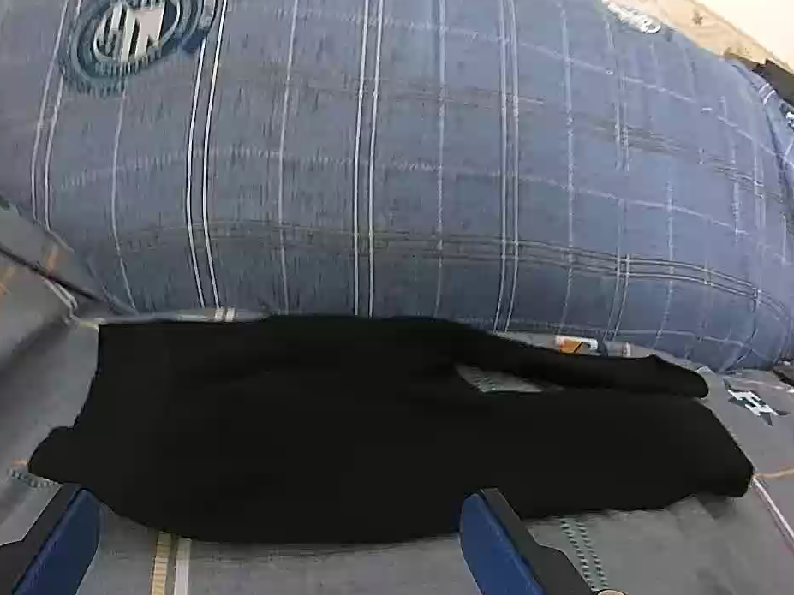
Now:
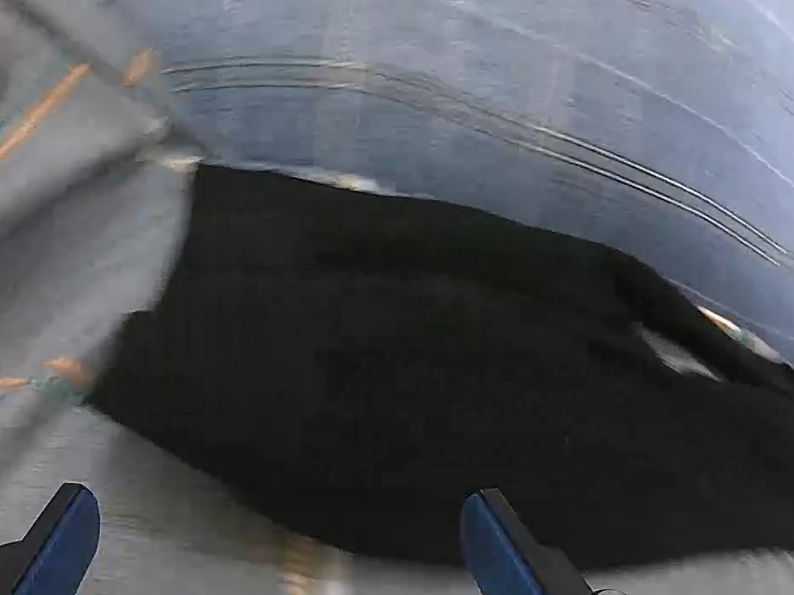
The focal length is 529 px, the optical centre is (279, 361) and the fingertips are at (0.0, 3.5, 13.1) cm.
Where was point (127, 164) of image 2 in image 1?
[54, 331]
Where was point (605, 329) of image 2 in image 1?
[416, 381]
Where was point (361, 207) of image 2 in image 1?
[229, 332]
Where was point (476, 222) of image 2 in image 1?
[317, 324]
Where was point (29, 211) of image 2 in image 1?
out of view
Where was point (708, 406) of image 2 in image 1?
[534, 412]
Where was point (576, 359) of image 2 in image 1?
[404, 404]
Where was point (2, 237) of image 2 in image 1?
out of view
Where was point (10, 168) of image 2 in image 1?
out of view
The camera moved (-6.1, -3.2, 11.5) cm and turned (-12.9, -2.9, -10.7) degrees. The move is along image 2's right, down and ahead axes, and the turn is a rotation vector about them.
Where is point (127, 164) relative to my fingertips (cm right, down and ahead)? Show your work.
Same point in image 1: (54, 331)
Lens distortion: too large to triangulate
Depth ≈ 26.7 cm
Right of the camera ≈ -8.3 cm
Down from the camera ≈ -10.8 cm
From the fingertips = (right, down, depth) − fingertips = (-8.3, -10.8, 26.7) − (0.0, 3.5, 13.1) = (-8.3, -14.3, 13.6) cm
Between the fingers? no
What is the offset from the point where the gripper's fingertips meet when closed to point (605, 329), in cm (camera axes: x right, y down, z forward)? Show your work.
Same point in image 1: (416, 381)
Lens distortion: too large to triangulate
Depth ≈ 25.6 cm
Right of the camera ≈ 18.4 cm
Down from the camera ≈ -1.8 cm
From the fingertips = (right, down, depth) − fingertips = (18.4, -1.8, 25.6) − (0.0, 3.5, 13.1) = (18.4, -5.3, 12.5) cm
Between the fingers? no
